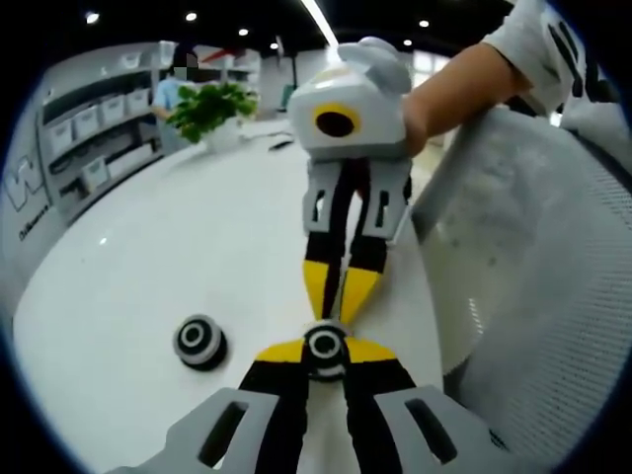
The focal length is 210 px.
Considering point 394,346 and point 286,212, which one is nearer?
point 394,346

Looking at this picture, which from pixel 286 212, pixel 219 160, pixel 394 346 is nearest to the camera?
pixel 394 346

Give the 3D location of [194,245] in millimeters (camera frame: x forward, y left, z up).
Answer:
(236, 165, -4)

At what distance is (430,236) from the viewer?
0.836ft

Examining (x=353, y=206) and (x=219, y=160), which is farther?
(x=219, y=160)

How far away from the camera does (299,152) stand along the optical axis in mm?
550

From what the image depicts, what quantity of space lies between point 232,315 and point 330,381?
96 millimetres

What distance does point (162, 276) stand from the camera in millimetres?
192

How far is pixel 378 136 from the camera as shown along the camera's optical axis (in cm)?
10.1

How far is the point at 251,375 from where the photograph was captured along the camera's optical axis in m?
0.071

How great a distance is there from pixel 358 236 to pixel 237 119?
806 mm

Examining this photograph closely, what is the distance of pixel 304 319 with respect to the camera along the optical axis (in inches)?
6.18

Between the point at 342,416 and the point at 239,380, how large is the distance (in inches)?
2.87

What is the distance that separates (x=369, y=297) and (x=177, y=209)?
366 millimetres

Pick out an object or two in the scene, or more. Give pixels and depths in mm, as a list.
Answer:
- wheel (324, 346): 123 mm

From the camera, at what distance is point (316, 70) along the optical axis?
3558 mm

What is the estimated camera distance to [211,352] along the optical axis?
4.55 inches

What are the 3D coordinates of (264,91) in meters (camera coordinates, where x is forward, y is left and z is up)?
(3.562, 1.246, 3.263)
